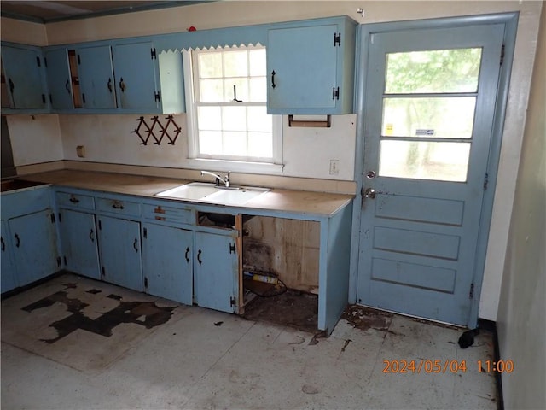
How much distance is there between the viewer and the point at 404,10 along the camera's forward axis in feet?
8.59

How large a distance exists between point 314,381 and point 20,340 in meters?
2.07

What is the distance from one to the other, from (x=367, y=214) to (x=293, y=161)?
0.73 meters

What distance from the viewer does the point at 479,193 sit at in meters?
2.64

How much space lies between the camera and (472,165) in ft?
8.63

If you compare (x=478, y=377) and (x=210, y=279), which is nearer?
(x=478, y=377)

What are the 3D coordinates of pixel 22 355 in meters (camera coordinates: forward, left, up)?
(2.59, 1.66, -1.00)

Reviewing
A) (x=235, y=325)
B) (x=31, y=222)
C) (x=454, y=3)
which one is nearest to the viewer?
(x=454, y=3)

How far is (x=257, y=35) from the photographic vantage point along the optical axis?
2793 mm

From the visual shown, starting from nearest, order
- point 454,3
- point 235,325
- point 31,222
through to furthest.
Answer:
point 454,3 < point 235,325 < point 31,222

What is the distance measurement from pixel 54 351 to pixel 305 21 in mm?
2778

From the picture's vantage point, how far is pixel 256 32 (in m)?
2.79

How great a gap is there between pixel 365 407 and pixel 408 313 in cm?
107

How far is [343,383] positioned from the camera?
232 cm

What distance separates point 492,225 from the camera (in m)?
2.66

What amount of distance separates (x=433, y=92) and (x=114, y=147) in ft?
10.1

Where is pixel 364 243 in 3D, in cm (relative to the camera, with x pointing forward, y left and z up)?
(308, -72, -30)

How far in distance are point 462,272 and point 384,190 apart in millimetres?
806

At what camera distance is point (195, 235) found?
9.81 feet

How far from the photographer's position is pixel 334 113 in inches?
105

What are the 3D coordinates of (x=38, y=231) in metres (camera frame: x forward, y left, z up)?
(3.58, 2.14, -0.25)

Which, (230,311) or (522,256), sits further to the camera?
(230,311)

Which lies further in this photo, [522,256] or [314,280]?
[314,280]
